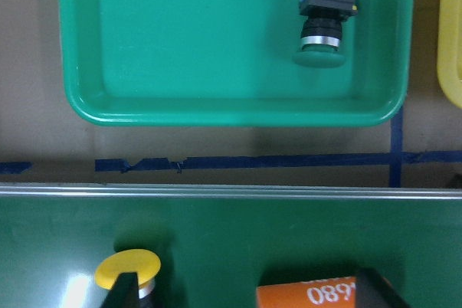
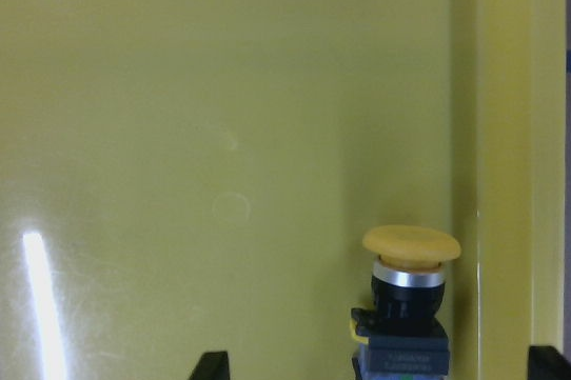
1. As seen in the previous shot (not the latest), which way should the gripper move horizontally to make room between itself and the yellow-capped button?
Right
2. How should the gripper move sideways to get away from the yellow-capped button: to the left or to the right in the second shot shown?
Left
